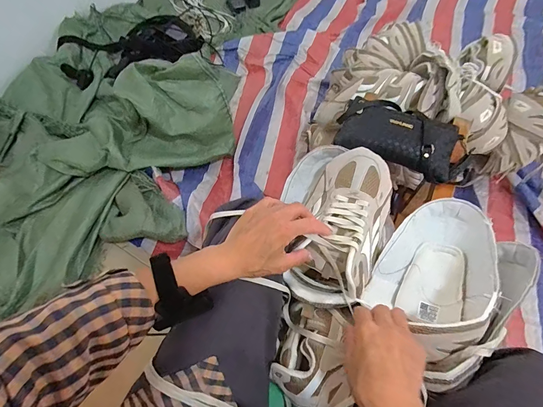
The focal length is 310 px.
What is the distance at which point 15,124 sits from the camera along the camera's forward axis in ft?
2.977

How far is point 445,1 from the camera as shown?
1312 millimetres

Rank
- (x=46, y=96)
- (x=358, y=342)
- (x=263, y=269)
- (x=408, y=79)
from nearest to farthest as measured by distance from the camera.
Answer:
(x=358, y=342) < (x=263, y=269) < (x=408, y=79) < (x=46, y=96)

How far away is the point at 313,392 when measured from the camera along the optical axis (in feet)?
1.275

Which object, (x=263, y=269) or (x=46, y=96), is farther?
(x=46, y=96)

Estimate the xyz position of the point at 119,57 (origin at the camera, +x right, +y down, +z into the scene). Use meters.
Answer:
(-0.555, -0.534, 1.148)

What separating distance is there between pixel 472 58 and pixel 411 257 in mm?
587

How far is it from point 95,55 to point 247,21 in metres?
0.587

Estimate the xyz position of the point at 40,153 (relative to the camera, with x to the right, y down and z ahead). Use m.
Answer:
(-0.653, -0.143, 0.889)

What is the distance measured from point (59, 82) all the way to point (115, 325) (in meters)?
1.107

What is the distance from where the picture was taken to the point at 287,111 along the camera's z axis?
1066 millimetres

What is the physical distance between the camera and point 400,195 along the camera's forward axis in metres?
0.920

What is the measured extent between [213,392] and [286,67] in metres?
1.069

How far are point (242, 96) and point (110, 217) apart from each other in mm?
581

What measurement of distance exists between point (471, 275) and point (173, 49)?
1.146m

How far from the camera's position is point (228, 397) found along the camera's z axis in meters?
0.374

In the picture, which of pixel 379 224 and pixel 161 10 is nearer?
pixel 379 224

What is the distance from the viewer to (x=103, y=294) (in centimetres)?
29.4

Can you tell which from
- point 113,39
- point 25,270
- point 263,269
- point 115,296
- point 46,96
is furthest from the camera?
point 113,39

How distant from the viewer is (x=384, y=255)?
478 millimetres

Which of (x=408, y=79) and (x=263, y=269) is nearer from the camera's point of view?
(x=263, y=269)

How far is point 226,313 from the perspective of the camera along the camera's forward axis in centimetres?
38.9

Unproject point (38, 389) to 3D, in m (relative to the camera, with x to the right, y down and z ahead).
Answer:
(-0.183, 0.146, 0.247)
